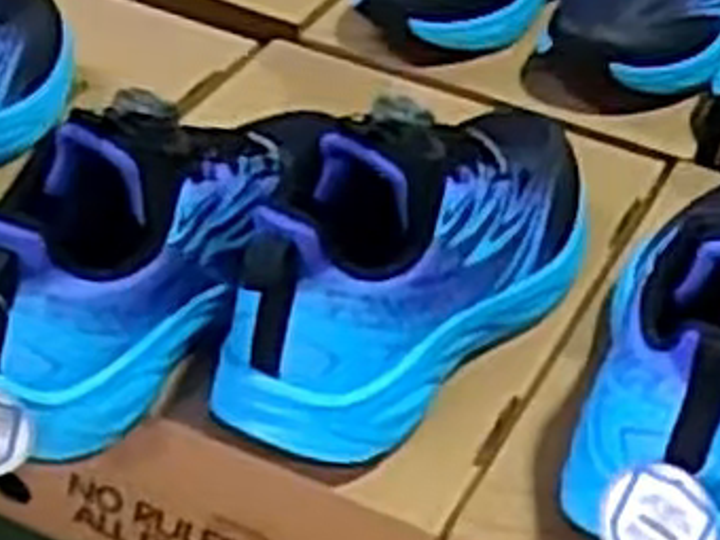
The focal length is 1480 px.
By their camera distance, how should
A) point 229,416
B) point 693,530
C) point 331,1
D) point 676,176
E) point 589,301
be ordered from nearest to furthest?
1. point 693,530
2. point 229,416
3. point 589,301
4. point 676,176
5. point 331,1

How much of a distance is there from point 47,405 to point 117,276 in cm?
5.8

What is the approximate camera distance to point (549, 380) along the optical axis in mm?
674

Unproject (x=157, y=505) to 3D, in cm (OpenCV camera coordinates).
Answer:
(-9.3, 10.8, 68.1)

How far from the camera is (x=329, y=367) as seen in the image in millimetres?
597

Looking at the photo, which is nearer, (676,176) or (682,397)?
(682,397)

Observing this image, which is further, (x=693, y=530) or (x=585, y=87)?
(x=585, y=87)

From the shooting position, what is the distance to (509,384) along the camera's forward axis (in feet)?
2.225

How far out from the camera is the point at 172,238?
1.997 ft

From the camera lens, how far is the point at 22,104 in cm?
78.3

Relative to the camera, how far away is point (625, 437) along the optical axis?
0.567 meters

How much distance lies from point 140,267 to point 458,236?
0.133m

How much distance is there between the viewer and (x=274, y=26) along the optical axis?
2.995 ft

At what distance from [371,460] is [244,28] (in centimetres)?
38.3

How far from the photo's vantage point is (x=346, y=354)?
0.599 meters

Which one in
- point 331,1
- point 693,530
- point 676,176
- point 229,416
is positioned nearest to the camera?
point 693,530

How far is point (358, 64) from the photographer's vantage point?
88.6cm

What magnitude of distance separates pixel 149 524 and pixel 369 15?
347mm

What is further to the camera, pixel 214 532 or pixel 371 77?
pixel 371 77

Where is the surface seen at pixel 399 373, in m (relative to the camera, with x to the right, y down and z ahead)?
(0.016, 0.043, 0.619)

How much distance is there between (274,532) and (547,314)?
170 mm

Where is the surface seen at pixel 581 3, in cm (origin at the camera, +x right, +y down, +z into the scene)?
(13.2, -15.9, 88.4)

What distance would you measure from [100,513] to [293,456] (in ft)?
0.425
